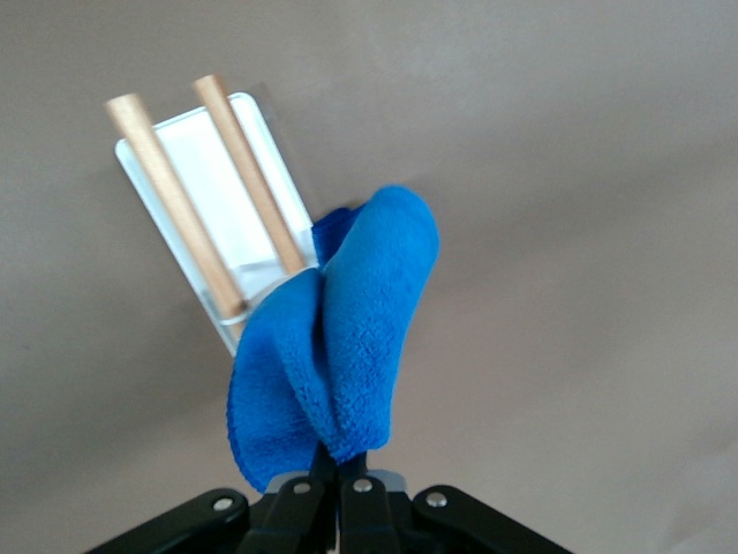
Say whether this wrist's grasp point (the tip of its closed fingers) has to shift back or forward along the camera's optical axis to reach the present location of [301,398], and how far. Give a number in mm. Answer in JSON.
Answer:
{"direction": "back", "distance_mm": 25}

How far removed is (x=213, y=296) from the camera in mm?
238

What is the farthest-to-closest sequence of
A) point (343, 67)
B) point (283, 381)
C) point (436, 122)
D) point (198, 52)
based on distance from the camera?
point (436, 122)
point (343, 67)
point (198, 52)
point (283, 381)

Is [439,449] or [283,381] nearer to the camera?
[283,381]

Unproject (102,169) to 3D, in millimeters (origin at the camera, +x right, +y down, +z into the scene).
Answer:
(-197, -82, 323)

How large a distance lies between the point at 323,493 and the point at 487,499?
449 millimetres

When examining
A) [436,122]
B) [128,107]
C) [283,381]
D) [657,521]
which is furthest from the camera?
[657,521]

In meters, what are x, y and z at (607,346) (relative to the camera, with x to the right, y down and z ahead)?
(0.266, 0.073, 0.503)

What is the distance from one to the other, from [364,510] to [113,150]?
0.324 meters

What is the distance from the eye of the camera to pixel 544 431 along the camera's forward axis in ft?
1.647

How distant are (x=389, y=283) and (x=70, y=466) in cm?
35.2

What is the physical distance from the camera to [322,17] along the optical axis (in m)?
0.345

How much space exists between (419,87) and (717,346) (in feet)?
1.640

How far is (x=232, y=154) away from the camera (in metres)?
0.248

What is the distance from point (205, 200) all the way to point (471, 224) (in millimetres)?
234

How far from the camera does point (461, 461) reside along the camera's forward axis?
1.560 feet

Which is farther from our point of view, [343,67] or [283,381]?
[343,67]

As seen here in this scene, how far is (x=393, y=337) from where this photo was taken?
0.150 m

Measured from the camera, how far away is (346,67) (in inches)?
14.09

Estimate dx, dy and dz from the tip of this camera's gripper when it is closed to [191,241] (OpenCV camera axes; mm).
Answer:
(-81, -83, 61)

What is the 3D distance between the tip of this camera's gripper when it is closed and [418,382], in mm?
282

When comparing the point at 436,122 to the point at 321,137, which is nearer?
the point at 321,137

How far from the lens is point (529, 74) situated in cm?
40.6

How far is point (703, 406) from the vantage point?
1.884ft

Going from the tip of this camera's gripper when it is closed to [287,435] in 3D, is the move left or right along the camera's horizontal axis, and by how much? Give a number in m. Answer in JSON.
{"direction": "left", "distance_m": 0.019}

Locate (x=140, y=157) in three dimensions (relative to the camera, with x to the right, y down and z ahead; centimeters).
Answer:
(-11.0, -5.9, 21.0)

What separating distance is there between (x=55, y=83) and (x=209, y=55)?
104 mm
